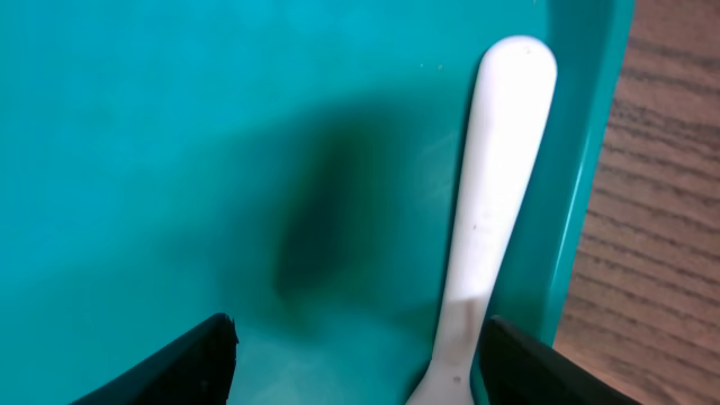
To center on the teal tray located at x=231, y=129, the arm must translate left.
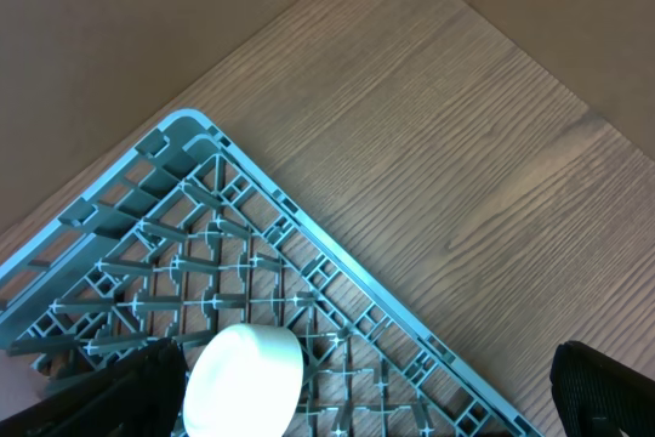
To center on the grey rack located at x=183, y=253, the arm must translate left.
